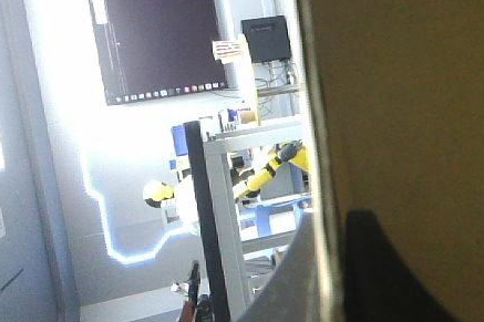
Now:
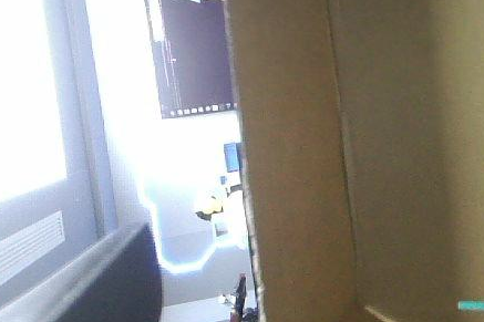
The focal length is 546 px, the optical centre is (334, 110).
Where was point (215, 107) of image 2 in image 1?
[164, 93]
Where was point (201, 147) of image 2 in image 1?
[150, 134]
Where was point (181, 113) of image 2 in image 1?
[127, 99]
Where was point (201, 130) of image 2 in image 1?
[149, 115]
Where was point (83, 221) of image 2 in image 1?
[24, 214]
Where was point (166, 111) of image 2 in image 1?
[112, 97]
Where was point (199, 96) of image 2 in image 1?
[147, 81]
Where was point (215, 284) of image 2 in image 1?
[168, 274]
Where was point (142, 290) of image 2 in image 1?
on the gripper
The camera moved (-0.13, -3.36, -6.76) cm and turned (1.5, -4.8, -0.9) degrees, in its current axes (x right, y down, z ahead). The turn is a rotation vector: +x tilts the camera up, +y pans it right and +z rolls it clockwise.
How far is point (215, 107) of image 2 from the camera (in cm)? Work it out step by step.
In image 1: (164, 93)
Lens distortion: small
Without the rotation = (164, 93) rotated by (-1.5, 4.8, 0.9) degrees = (213, 105)
Disparity in x = 213 - 215 = -2 px, too small to triangulate
Depth ≈ 565.3 cm
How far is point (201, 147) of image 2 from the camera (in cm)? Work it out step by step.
In image 1: (150, 134)
Lens distortion: small
Without the rotation = (150, 134) rotated by (-1.5, 4.8, 0.9) degrees = (199, 145)
Disparity in x = 199 - 201 = -2 px, too small to triangulate
Depth ≈ 551.3 cm
